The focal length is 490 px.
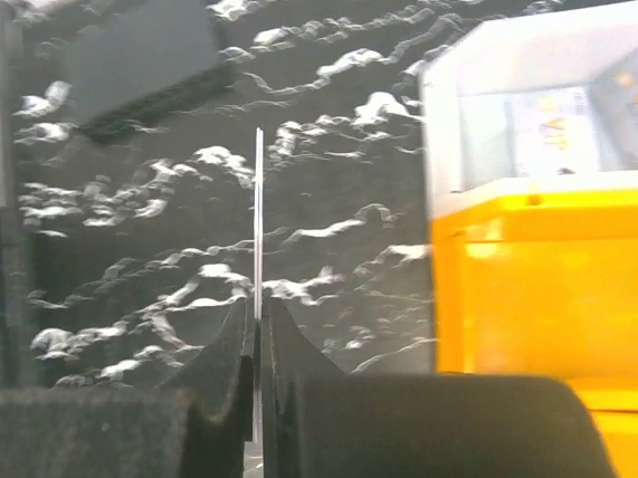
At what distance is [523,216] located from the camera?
30.8 cm

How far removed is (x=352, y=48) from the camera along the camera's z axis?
0.43 metres

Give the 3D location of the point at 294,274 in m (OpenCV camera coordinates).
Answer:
(-0.021, 0.028, 0.392)

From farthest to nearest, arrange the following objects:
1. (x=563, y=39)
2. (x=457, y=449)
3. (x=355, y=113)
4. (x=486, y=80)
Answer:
(x=355, y=113), (x=486, y=80), (x=563, y=39), (x=457, y=449)

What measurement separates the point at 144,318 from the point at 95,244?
0.09m

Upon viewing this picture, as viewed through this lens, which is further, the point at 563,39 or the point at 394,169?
the point at 394,169

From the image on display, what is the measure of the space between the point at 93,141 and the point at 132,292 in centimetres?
16.2

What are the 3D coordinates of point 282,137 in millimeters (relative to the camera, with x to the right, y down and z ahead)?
(-33, -88, 424)

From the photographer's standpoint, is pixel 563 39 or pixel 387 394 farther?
pixel 563 39

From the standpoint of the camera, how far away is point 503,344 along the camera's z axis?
0.35m

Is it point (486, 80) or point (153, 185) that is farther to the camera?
point (153, 185)

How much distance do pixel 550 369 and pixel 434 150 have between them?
0.560 ft

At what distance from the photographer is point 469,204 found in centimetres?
32.2

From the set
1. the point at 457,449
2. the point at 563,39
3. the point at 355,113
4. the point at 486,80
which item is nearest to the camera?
the point at 457,449

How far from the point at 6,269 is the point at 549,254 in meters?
0.47

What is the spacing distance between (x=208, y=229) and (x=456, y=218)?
204 mm

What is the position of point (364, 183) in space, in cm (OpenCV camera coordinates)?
(3.6, -4.5, 40.1)

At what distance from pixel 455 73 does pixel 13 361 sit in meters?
0.45

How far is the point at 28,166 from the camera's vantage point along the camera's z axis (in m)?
0.47

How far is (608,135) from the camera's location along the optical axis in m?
0.38

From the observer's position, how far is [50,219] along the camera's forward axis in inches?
17.56

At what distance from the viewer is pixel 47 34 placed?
504 millimetres

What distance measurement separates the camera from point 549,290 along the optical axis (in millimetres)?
356
